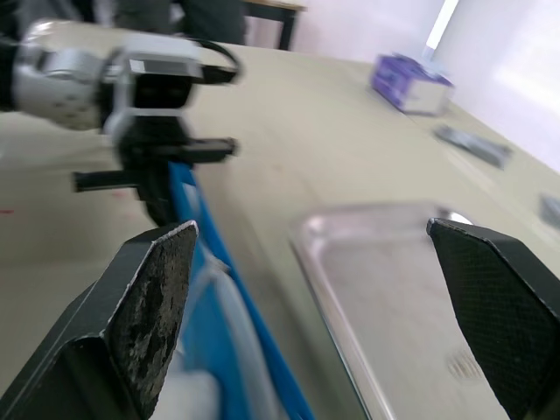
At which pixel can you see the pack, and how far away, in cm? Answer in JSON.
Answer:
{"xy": [211, 305], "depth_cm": 16.5}

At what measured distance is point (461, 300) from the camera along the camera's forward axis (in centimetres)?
8.5

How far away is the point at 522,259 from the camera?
0.068 metres

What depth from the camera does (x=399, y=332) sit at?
0.259m

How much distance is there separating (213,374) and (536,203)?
1.670 feet

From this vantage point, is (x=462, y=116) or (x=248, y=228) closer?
(x=248, y=228)

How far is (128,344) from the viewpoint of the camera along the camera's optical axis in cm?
6.1

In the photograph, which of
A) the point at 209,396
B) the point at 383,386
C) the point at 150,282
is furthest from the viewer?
the point at 383,386

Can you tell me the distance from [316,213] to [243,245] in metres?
0.075

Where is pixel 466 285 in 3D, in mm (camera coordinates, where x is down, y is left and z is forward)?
(19, -45, 82)

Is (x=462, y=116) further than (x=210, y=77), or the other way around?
(x=462, y=116)

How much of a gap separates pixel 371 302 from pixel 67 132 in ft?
1.154

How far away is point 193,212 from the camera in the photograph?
7.98 inches

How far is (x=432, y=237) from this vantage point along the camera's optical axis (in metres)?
0.100

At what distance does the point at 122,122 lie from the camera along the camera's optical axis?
25.0cm

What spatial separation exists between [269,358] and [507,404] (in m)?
0.091

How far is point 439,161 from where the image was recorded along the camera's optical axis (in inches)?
20.00

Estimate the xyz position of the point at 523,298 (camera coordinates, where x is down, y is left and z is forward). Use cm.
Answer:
(1.7, -4.5, 6.3)
